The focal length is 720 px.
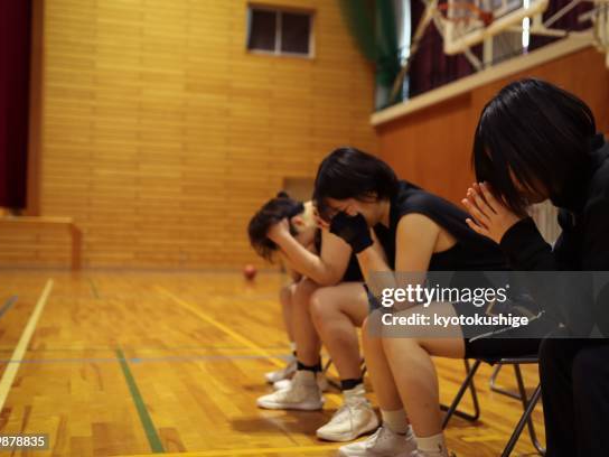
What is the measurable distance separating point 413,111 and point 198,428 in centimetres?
866

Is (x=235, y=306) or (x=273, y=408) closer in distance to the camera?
(x=273, y=408)

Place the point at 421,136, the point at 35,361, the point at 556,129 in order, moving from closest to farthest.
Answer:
the point at 556,129 → the point at 35,361 → the point at 421,136

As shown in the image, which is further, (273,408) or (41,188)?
(41,188)

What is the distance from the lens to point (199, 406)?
2.73 meters

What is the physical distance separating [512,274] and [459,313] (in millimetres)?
210

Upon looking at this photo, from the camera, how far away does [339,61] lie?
11.8m

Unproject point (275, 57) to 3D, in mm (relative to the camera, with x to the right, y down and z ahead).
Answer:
(-458, -2737, 11486)

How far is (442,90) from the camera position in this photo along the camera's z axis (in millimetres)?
9526

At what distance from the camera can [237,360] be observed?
3.77m

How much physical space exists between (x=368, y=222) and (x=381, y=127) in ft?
32.4

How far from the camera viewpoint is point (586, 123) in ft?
4.41

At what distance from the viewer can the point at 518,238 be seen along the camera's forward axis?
141cm

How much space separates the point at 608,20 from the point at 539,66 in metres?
1.89

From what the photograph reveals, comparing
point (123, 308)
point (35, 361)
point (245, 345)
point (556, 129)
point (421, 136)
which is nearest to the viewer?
point (556, 129)

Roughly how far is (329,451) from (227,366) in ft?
4.83

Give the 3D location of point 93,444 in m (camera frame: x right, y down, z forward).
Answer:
(-0.64, 0.65, 2.17)

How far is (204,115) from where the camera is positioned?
11.2 m

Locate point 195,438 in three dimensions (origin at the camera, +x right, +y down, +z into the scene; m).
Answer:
(-0.35, 0.67, 2.28)

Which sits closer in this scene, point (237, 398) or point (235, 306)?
point (237, 398)

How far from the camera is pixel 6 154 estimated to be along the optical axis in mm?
10443

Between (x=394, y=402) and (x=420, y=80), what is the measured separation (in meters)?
9.36

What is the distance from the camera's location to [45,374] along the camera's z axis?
3.22 meters
